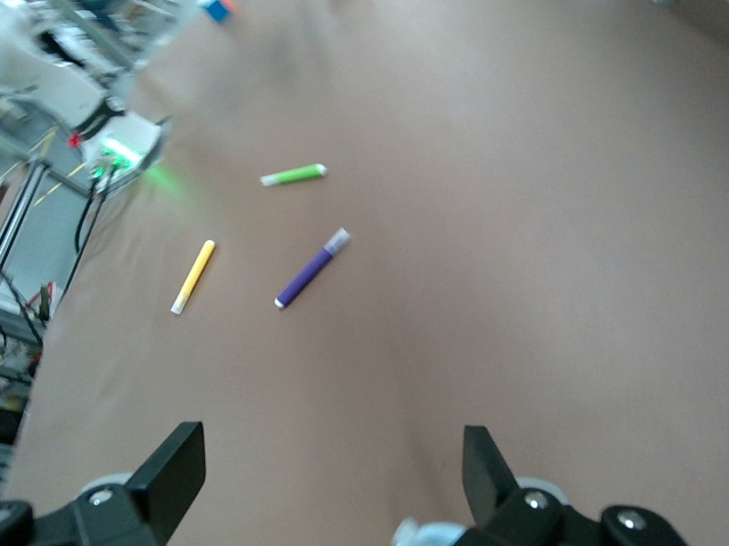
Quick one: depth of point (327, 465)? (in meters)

The estimated depth of point (327, 465) from the camera is 0.435 meters.

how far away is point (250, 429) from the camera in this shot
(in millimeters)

Seen from the camera, point (250, 429) lies at a depth of 509 millimeters.

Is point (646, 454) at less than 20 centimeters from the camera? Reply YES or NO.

NO

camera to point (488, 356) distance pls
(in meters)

Measured from the camera, point (488, 356) is 0.402 meters away.

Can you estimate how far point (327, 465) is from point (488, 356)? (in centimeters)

From point (488, 356) to point (327, 465) it is 19.1 centimeters.

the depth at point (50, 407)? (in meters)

From the lens, point (50, 407) is about 0.776 meters away.

